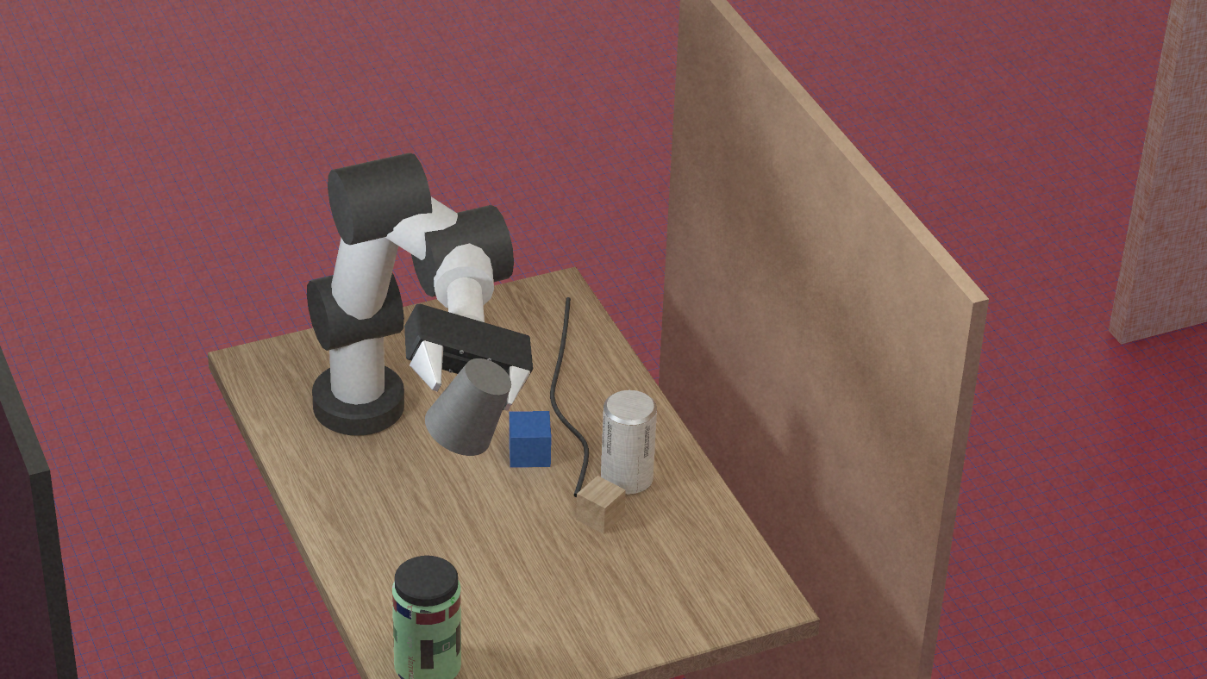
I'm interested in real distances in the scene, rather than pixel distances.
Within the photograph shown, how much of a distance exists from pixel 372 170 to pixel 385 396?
1.372ft

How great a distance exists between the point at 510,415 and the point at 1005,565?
126.3cm

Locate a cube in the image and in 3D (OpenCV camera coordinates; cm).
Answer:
[600,504], at (-0.4, 20.1, 320.8)

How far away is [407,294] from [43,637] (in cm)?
214.1

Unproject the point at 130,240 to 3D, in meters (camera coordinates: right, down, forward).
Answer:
(-0.882, -0.184, 4.905)

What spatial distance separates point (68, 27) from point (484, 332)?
2.760 meters

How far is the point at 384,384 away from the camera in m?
3.388

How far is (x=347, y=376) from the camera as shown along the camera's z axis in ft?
10.923

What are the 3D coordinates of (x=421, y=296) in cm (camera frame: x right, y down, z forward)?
(-33.3, -7.8, 479.8)

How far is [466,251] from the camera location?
3.058 metres

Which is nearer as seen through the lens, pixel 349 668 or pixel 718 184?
pixel 718 184

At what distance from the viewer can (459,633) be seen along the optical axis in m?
2.994

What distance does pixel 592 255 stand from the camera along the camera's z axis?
4912mm

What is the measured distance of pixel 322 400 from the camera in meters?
3.360

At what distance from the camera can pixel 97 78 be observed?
5.332m

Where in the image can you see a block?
(529, 439)

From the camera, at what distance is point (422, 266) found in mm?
3105

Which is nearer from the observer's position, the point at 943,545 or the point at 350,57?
the point at 943,545

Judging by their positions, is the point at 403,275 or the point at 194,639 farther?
the point at 403,275
